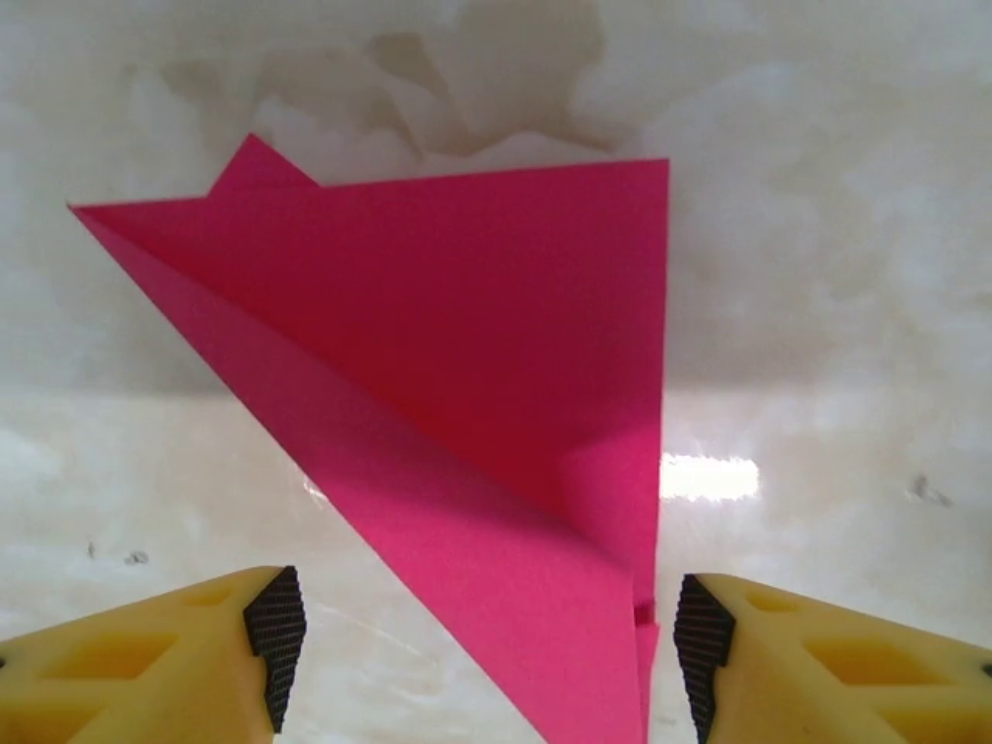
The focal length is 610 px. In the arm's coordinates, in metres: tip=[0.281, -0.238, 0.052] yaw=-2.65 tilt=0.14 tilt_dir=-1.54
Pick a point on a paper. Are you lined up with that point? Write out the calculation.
Paper: at (442, 341)
Spot straight below the gripper: (479, 473)
Gap right in the picture ~ -0.007 m
Gap up in the picture ~ 0.031 m
Picture right, in the arm's axes = (cos(yaw), sin(yaw)) = (cos(-2.65), sin(-2.65)) = (-0.882, -0.472)
Picture up, in the arm's axes = (-sin(yaw), cos(yaw)) = (0.472, -0.882)
Move = gap right * picture right + gap up * picture up = -0.007 * (-0.882, -0.472) + 0.031 * (0.472, -0.882) = (0.021, -0.024) m
Goal = tip + move = (0.281, -0.238) + (0.021, -0.024) = (0.302, -0.262) m
Distance to move = sqrt(0.021**2 + (-0.024)**2) = 0.032 m
Lined up (within 0.02 m)? 0.032 >= 0.02, so no
